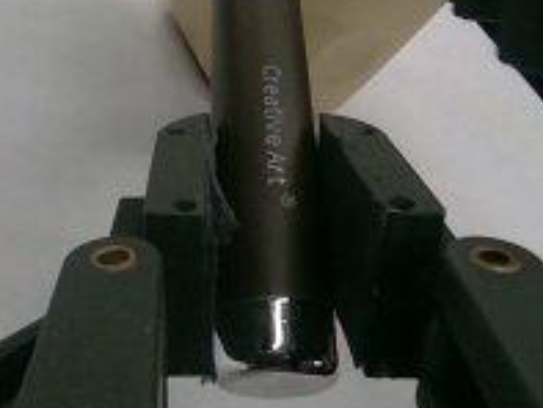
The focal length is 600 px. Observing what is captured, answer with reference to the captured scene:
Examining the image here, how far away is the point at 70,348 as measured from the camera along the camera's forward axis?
0.06m

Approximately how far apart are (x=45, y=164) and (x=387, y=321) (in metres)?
0.13

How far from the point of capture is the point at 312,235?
0.279 feet

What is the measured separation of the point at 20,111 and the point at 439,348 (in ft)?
0.51

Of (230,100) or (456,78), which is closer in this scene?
(230,100)

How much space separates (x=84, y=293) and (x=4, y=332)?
95 millimetres

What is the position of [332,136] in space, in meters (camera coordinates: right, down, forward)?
(0.009, -0.010, 0.090)

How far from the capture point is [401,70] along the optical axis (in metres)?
0.40

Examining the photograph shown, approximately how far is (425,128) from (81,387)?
1.099 feet

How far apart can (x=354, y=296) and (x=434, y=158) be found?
27.8 centimetres

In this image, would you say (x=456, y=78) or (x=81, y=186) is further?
(x=456, y=78)

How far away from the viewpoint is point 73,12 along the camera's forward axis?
23.0cm

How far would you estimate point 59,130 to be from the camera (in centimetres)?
19.0

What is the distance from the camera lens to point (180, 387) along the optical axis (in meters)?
0.16

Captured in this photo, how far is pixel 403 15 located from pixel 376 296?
0.607 feet

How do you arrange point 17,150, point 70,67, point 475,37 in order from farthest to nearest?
point 475,37
point 70,67
point 17,150

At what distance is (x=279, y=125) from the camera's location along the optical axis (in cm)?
9.0

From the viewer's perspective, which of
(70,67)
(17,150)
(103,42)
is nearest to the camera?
(17,150)

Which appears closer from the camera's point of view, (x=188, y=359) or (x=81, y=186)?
(x=188, y=359)

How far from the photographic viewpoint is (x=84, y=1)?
238mm

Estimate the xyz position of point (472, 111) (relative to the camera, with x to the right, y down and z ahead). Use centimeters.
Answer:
(13.6, -6.4, 42.4)

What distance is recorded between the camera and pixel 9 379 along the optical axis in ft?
0.21

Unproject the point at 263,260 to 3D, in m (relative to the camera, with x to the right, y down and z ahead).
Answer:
(-0.001, 0.008, 0.082)
